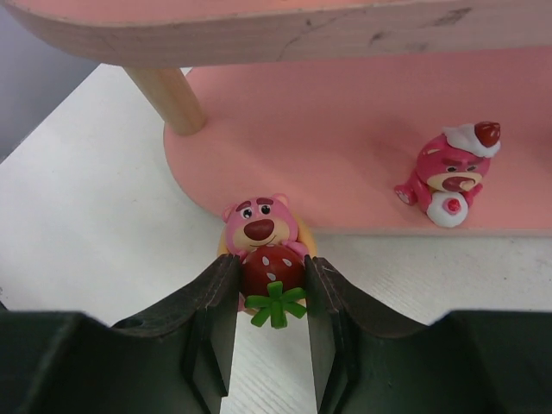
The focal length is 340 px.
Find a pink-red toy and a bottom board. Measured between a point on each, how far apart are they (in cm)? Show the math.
Pink-red toy: at (453, 163), depth ≈ 17.4 cm
Bottom board: at (324, 133), depth ≈ 25.0 cm
Gap across the image ≈ 6.4 cm
Depth gap = 25.0 − 17.4 = 7.6 cm
Total distance = √(gap across the image² + depth gap²) = √(6.4² + 7.6²) = 9.9 cm
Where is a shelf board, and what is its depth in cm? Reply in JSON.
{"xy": [161, 34], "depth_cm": 8.1}
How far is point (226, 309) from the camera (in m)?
0.11
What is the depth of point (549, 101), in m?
0.23
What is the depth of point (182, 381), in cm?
6.2
